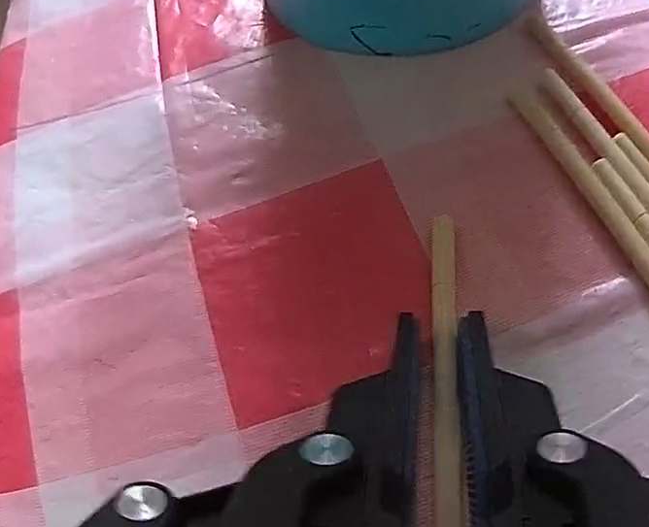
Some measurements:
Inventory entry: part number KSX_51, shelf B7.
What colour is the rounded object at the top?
Light blue
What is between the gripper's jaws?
A thin, light-brown stick is between the jaws.
Estimate how far from the lens the tabletop near (280, 259) is. Use inches. No need to be exact.
Somewhere near 6 inches.
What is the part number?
The part number is KSX_51.
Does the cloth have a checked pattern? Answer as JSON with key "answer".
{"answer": "yes"}
